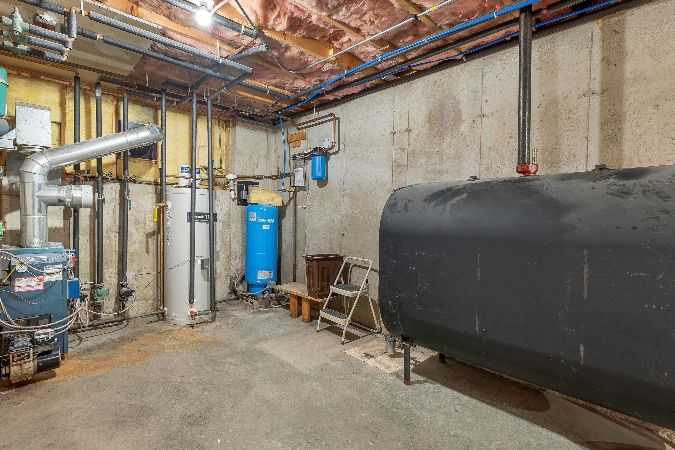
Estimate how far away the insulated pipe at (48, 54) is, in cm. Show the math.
Edge pixels: (24, 46), (66, 58)
Real size ~ 28.0 cm
Size in the image = sqrt((66 - 24)**2 + (58 - 46)**2) = 44 px
Focal length ~ 310 px
Depth = focal length * real size / size in the image = 310 * 28.0 / 44 = 197.3 cm
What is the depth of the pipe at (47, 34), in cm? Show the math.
Edge pixels: (22, 25), (67, 40)
Real size ~ 27.1 cm
Size in the image = sqrt((67 - 22)**2 + (40 - 25)**2) = 47 px
Depth = focal length * real size / size in the image = 310 * 27.1 / 47 = 178.7 cm
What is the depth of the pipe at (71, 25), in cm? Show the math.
Edge pixels: (74, 7), (74, 39)
Real size ~ 18.7 cm
Size in the image = 39 - 7 = 32 px
Depth = focal length * real size / size in the image = 310 * 18.7 / 32 = 181.2 cm
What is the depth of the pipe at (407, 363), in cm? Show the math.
Edge pixels: (406, 341), (408, 385)
Real size ~ 28.3 cm
Size in the image = sqrt((408 - 406)**2 + (385 - 341)**2) = 44 px
Depth = focal length * real size / size in the image = 310 * 28.3 / 44 = 199.4 cm
